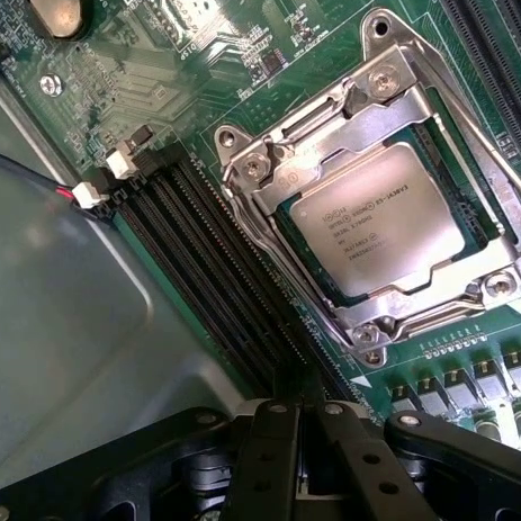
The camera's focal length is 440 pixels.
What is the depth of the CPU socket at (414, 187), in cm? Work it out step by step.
Real size ≈ 7.6 cm
Edges: (279, 269), (492, 141)
Apparent size = sqrt((492 - 279)^2 + (269 - 141)^2) = 249 px
Distance from the camera = focal length * real size / apparent size = 440 * 7.6 / 249 = 13.4 cm
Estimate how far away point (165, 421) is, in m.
0.103
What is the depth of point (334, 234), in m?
0.141
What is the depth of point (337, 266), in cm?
14.6
